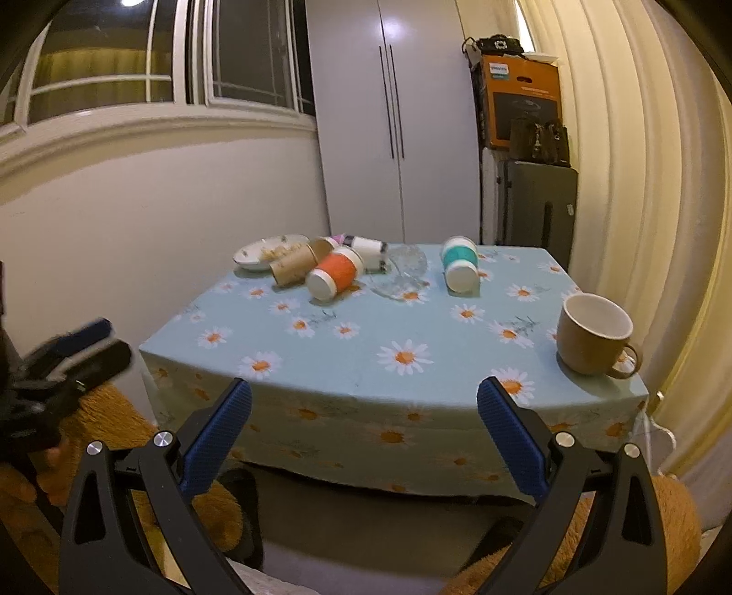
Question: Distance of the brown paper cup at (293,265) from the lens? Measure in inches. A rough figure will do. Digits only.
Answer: 21

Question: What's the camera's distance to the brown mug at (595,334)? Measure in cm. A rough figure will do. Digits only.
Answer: 21

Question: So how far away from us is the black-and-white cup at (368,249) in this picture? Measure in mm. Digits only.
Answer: 550

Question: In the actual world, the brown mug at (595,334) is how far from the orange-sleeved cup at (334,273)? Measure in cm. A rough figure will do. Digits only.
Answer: 39

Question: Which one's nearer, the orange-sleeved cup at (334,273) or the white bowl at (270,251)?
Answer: orange-sleeved cup

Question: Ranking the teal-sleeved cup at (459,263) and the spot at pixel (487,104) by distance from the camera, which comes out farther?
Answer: spot at pixel (487,104)

